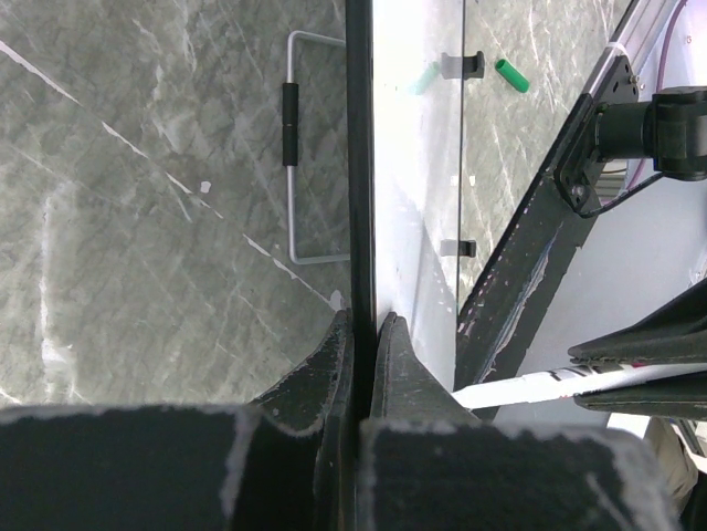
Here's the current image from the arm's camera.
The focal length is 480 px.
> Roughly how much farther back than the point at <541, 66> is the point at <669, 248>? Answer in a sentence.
The depth gap between the point at <541, 66> and the farther point at <669, 248> is 26.8 cm.
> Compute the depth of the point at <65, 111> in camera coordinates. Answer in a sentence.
From the viewpoint of this photo, the point at <65, 111> is 25.1 cm away.
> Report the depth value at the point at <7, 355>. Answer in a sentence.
Looking through the camera, the point at <7, 355> is about 25.2 cm away.
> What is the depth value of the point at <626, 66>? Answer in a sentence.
The distance between the lens and the point at <626, 66> is 55.9 cm.
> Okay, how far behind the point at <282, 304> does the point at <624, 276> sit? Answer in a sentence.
The depth of the point at <624, 276> exceeds that of the point at <282, 304> by 31.5 cm.
